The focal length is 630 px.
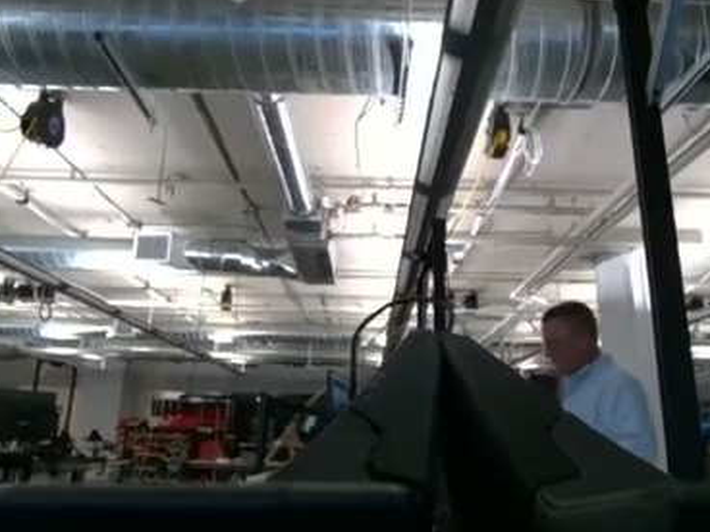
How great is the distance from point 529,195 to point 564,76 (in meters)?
1.967

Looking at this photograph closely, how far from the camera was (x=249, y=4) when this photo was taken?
2494 mm

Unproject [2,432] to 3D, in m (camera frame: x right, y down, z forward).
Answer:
(-2.863, 1.360, 5.251)

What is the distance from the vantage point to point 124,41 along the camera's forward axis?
100.29 inches

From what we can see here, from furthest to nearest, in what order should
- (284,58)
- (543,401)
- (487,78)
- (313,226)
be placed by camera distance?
(313,226) > (284,58) > (487,78) > (543,401)

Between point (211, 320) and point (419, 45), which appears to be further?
point (211, 320)

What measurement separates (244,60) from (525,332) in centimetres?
402.8

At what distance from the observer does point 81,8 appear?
251.5 cm

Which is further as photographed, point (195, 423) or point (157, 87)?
point (195, 423)

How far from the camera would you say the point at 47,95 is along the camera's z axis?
355.3 centimetres

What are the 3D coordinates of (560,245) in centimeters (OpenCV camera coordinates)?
(170.8, -16.8, 510.0)

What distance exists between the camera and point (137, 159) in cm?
423.7

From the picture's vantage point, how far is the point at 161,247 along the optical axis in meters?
5.344

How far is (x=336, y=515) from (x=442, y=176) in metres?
2.667

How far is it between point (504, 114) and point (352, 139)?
3.124 ft

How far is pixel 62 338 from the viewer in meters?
5.793

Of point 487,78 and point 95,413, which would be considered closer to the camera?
point 487,78

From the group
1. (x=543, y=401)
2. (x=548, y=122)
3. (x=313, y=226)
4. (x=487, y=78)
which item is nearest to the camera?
(x=543, y=401)

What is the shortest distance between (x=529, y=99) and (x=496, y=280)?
331.3cm

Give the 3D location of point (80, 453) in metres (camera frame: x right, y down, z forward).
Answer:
(-2.291, 1.572, 5.363)

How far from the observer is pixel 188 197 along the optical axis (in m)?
4.742

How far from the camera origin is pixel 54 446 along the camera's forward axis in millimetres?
5245

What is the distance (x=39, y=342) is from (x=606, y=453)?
6448 millimetres
